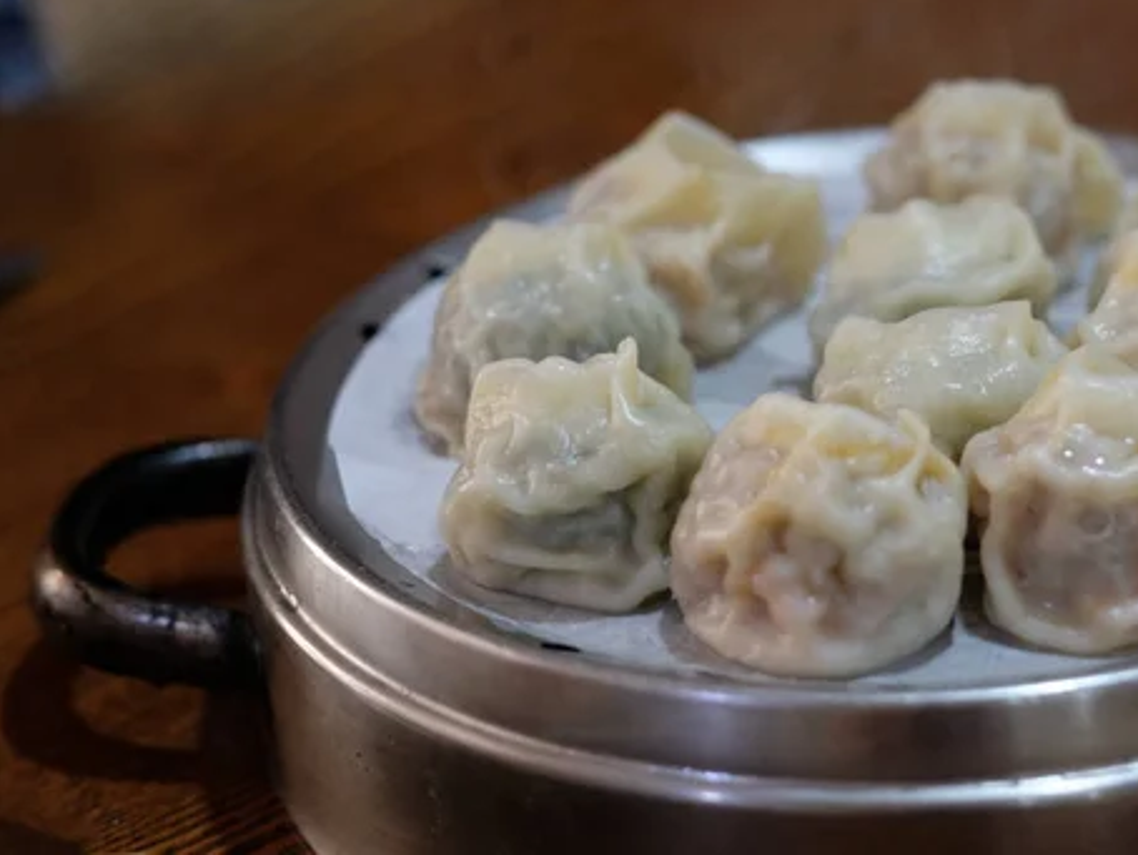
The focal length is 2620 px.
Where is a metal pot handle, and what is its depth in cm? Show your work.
Pixel: (124, 608)
Edges: (134, 675), (159, 445)
Span in the image = sqrt((159 - 134)^2 + (675 - 445)^2) = 231 px
Actual span: about 4.1 cm
Depth = focal length * actual span / span in the image = 2620 * 4.1 / 231 = 46.5 cm
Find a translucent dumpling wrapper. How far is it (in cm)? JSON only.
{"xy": [1116, 510], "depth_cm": 41.5}
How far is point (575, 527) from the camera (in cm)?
43.3
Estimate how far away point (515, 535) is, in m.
0.43
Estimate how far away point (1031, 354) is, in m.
0.45
